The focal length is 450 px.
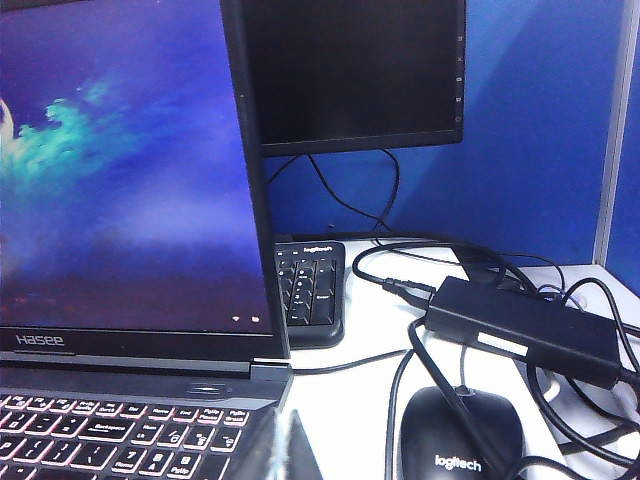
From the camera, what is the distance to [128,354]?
300 millimetres

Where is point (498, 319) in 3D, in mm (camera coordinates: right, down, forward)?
(127, 60, 336)

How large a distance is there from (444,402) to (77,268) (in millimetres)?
230

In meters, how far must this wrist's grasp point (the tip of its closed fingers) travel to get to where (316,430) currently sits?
0.187

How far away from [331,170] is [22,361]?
1.231 ft

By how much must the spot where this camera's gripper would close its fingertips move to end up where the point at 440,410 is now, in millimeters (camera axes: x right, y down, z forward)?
(68, 52, 141)

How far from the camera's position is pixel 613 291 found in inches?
21.49

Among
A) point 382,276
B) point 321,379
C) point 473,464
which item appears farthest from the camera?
point 382,276

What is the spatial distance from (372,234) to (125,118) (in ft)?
1.246

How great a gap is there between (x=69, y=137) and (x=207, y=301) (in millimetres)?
119

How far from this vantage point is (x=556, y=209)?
1.898 feet

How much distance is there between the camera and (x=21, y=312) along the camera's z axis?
29.9 cm

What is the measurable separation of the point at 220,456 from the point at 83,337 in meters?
0.136

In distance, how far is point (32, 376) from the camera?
304 millimetres

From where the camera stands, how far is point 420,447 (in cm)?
21.8

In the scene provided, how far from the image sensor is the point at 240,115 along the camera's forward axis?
0.769 feet

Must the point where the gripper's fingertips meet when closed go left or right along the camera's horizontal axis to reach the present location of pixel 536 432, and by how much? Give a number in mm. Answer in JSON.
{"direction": "right", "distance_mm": 126}

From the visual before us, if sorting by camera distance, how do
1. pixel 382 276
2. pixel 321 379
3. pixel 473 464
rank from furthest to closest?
pixel 382 276 → pixel 321 379 → pixel 473 464

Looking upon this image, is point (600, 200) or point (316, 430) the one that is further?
point (600, 200)

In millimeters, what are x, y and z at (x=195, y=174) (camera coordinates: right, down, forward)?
(-71, -35, 249)

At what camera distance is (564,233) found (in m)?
0.589

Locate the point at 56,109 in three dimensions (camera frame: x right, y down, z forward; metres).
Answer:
(-0.144, -0.069, 0.245)

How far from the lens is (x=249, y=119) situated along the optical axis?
235 mm

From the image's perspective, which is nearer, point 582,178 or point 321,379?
point 321,379

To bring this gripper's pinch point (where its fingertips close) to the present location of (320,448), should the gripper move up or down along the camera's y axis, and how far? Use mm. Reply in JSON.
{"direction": "down", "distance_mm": 80}

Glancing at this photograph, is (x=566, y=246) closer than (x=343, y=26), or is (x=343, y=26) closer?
(x=343, y=26)

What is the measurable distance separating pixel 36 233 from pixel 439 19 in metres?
0.330
